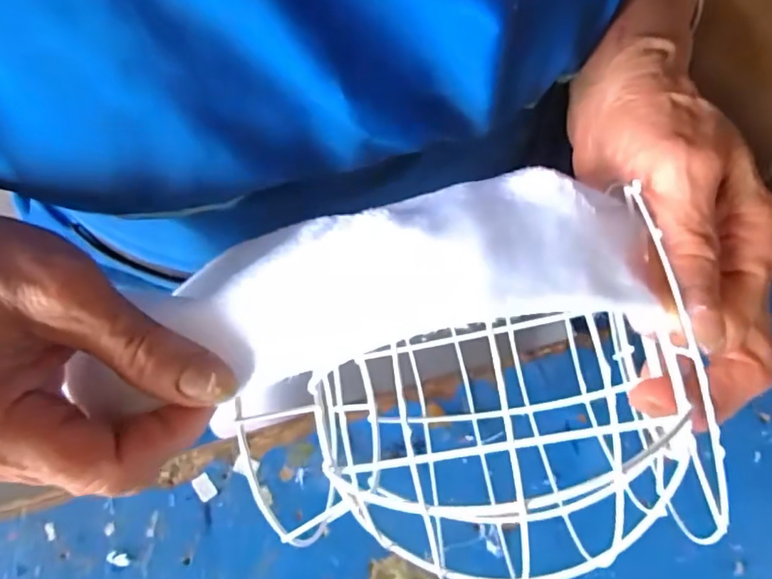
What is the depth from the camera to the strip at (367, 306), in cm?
17.4
